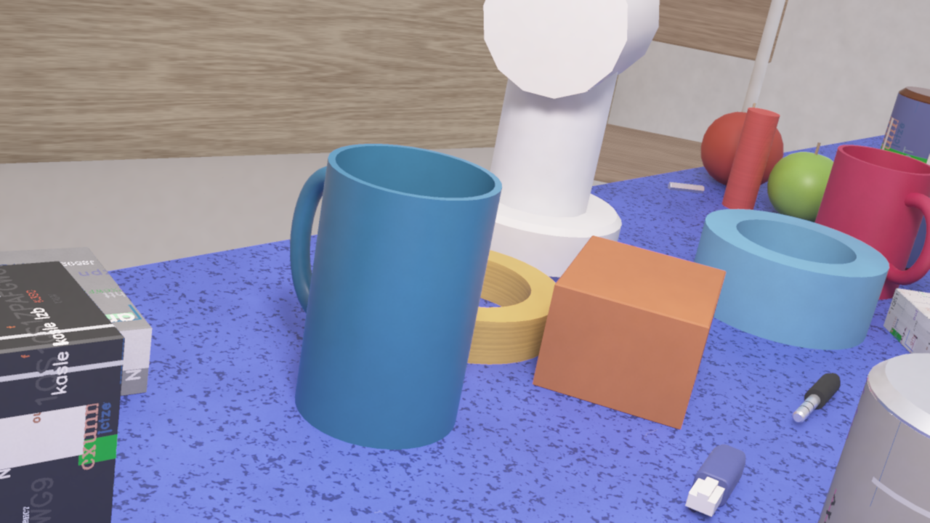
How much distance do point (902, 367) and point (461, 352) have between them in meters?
0.182

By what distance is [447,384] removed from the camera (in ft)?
1.528

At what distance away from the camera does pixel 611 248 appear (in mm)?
588

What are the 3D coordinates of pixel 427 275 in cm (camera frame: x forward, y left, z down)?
(43.5, 1.5, 0.6)

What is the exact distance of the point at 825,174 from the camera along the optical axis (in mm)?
889

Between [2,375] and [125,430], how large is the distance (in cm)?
12.2

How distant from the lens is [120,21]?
2.941 meters

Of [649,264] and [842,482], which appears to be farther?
[649,264]

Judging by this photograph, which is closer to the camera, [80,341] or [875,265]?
[80,341]

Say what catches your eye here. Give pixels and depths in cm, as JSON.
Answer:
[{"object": "plug", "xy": [817, 396], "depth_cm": 57.2}]

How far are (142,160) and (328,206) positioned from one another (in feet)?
9.263

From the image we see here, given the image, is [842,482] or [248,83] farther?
[248,83]

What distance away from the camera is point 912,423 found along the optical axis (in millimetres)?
323

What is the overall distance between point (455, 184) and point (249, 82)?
2.884 metres

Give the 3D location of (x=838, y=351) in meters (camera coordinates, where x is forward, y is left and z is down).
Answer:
(0.661, -0.226, 0.054)

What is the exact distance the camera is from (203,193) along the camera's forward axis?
9.682 feet

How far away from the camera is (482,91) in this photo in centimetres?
384.4

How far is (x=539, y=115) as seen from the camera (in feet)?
2.204
